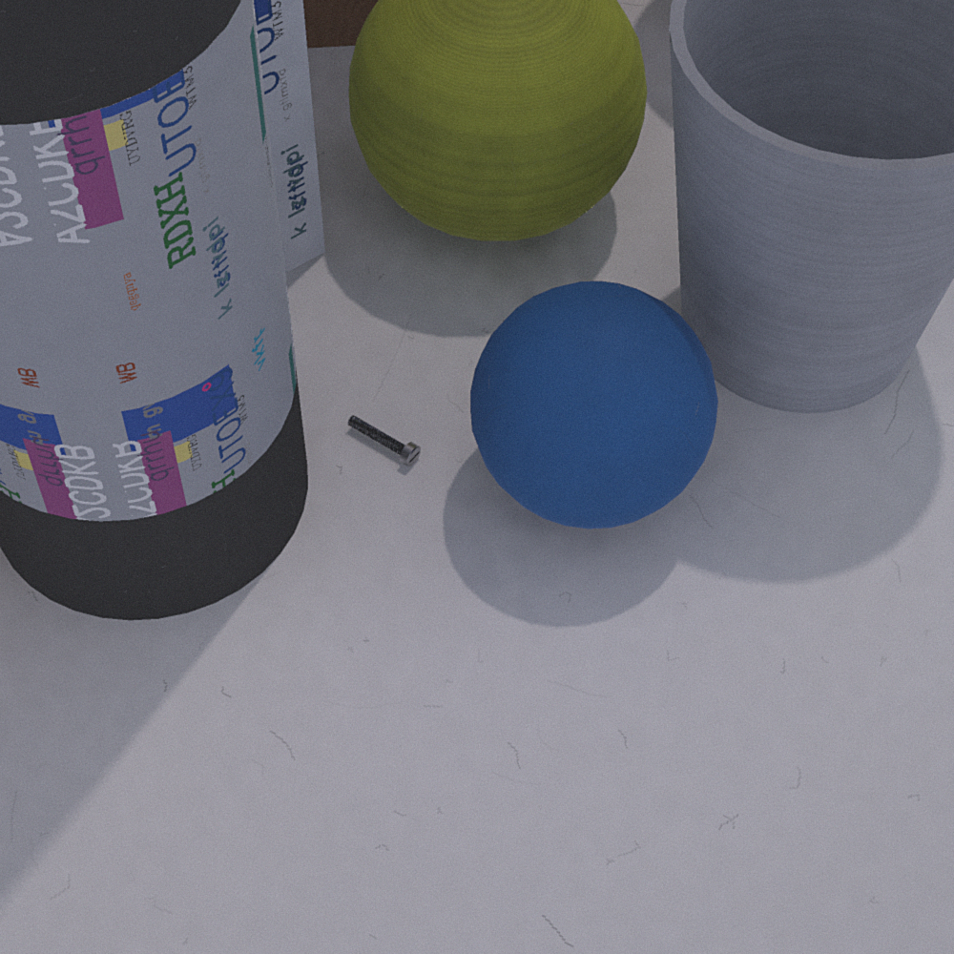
> Confirm or deny: the ball seen at x=593, y=404 is wider than 0.1 m.
no
> How far is the ball seen at x=593, y=404 from where the picture was taken in meters?
About 0.369 m from the camera.
